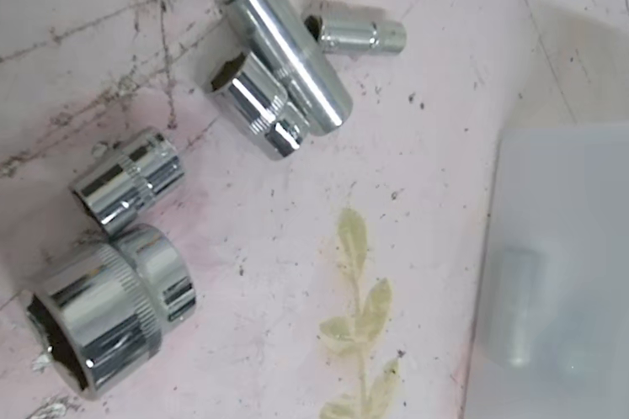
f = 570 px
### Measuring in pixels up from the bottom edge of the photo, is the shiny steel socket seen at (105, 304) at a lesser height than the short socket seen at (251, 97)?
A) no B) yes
B) yes

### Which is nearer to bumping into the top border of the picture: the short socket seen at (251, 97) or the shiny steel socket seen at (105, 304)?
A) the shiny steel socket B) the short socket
B) the short socket

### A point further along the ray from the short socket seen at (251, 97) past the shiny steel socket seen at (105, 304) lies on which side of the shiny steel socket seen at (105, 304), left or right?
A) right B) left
B) left

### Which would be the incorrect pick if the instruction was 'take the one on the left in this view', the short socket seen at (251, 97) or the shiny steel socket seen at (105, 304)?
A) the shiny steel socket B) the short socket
B) the short socket

